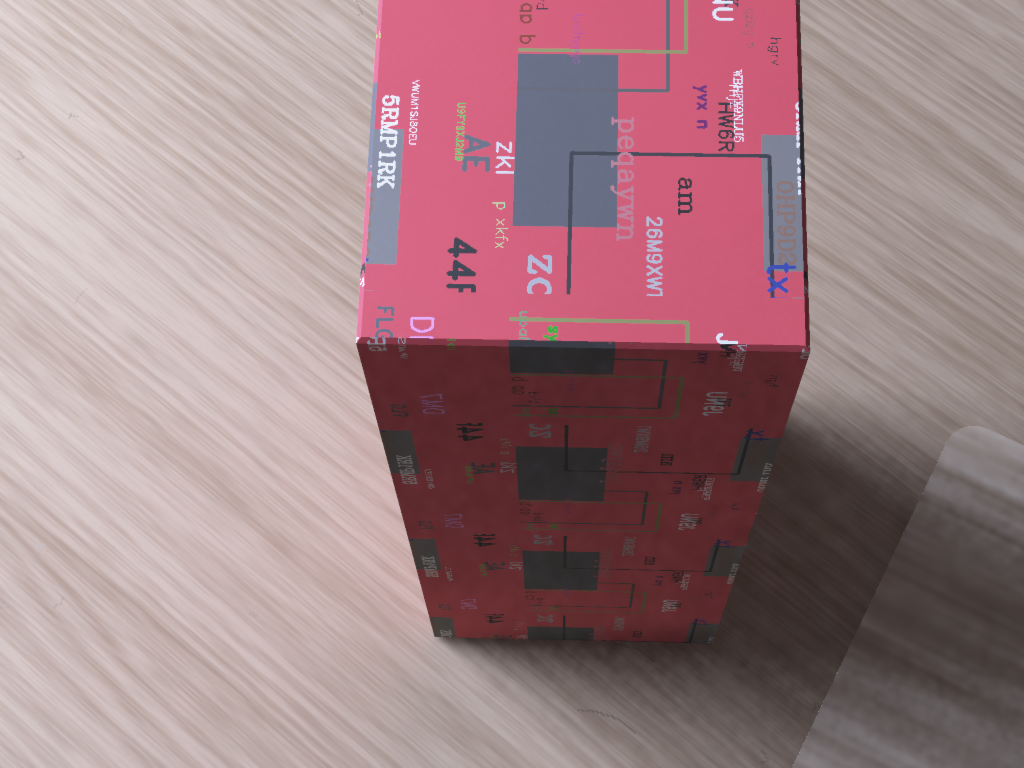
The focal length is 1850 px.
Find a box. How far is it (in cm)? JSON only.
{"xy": [583, 302], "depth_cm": 28.9}
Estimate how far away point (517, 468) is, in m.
0.343
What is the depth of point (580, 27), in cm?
30.7
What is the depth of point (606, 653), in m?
0.468
